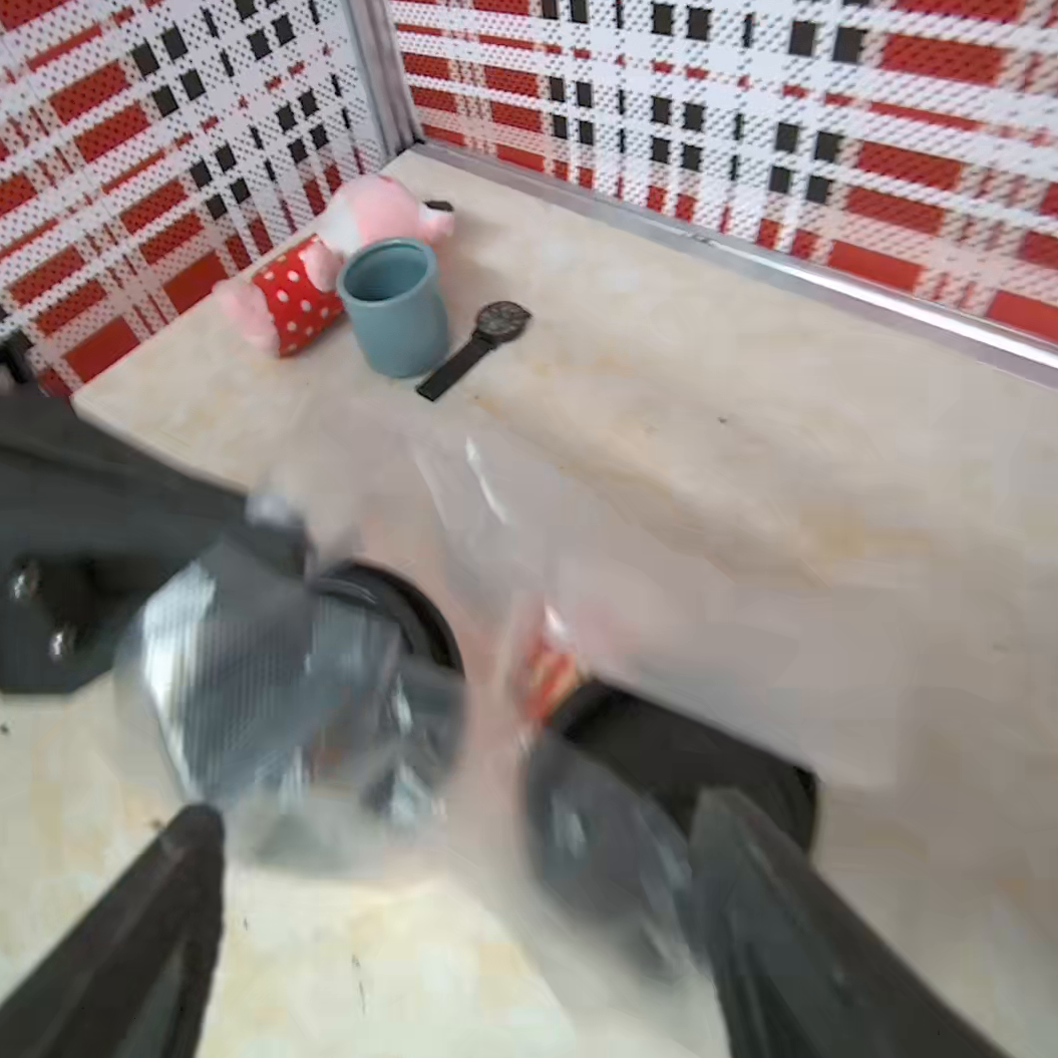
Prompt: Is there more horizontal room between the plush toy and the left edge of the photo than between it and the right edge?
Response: no

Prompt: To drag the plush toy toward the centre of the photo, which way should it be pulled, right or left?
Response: right

